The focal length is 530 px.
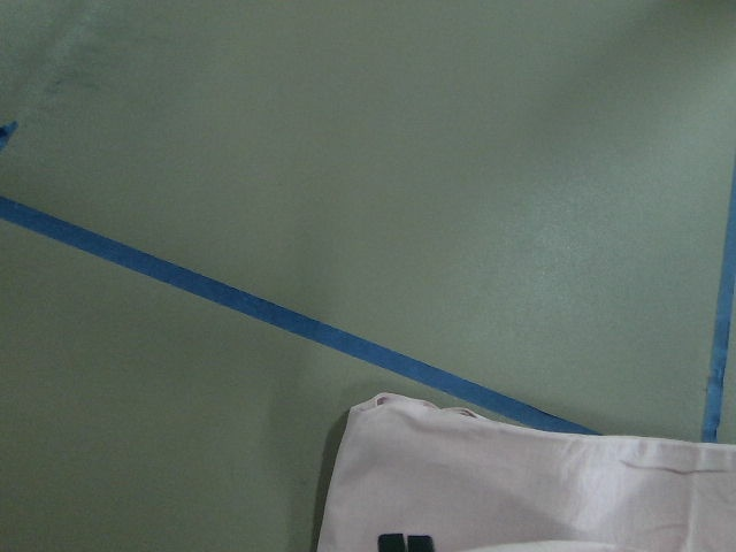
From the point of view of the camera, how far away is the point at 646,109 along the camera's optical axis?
343 millimetres

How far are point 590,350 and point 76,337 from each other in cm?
25.8

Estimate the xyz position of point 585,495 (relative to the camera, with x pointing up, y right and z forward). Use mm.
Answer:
(-108, 108, 266)

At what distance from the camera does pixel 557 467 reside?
267 mm

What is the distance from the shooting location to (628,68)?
1.148ft

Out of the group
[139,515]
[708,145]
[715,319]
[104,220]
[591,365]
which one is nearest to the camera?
[139,515]

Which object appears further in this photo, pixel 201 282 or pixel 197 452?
pixel 201 282

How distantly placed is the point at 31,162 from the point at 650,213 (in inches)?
13.40

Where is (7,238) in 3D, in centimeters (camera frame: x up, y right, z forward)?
(1.9, -17.0, 25.1)

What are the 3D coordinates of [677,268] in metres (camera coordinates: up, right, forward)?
(0.006, 0.182, 0.314)

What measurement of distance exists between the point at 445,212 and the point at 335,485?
15.3 centimetres

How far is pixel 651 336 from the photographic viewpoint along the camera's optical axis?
298 mm

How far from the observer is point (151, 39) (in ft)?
0.961

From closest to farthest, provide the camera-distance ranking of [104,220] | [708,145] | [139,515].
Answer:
1. [139,515]
2. [104,220]
3. [708,145]

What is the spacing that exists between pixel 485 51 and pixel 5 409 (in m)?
0.321

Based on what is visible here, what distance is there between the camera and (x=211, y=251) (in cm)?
26.7

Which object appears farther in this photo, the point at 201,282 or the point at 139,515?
the point at 201,282

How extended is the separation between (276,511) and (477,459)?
0.098 meters

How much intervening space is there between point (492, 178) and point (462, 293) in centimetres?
7.3

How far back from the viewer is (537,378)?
0.913ft

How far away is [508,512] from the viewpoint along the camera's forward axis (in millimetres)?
257

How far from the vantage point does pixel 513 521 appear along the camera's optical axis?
0.256m
